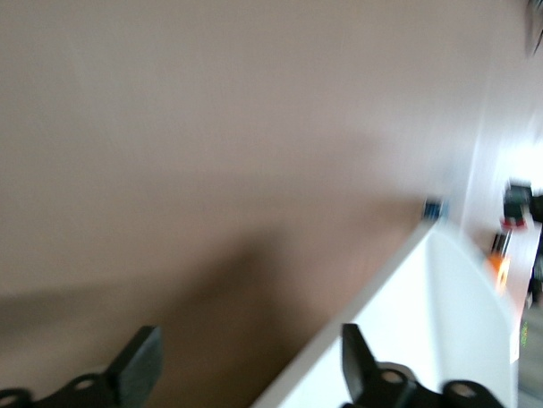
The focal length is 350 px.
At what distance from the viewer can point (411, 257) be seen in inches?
12.77

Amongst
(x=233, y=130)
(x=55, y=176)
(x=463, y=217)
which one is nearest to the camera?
(x=55, y=176)

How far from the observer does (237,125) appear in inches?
11.78

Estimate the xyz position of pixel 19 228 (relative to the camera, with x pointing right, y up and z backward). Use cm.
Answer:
(-15.3, -1.5, -21.0)

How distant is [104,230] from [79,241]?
1.7 centimetres

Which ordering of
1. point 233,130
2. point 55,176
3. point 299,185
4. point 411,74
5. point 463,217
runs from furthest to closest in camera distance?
point 463,217 > point 411,74 > point 299,185 > point 233,130 > point 55,176

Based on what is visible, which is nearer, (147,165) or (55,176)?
(55,176)

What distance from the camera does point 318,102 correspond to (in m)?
0.358

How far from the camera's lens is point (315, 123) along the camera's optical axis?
0.360 m

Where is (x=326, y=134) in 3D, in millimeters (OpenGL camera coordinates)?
(60, 75, -376)

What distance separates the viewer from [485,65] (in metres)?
0.621

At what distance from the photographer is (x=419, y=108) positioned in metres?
0.493

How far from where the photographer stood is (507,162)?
2.677ft

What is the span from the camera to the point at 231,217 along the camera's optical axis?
31.3 cm

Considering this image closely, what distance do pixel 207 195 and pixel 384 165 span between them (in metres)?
0.267

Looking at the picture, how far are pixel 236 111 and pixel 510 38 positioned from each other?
67.7 centimetres

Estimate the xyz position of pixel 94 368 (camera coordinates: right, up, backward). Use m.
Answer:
(-0.131, -0.121, -0.254)

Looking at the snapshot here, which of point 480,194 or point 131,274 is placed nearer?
point 131,274

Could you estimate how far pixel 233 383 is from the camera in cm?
35.2

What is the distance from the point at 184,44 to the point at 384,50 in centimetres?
26.3

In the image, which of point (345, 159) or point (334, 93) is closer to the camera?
point (334, 93)

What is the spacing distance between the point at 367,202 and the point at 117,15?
340mm

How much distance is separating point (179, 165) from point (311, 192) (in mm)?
158
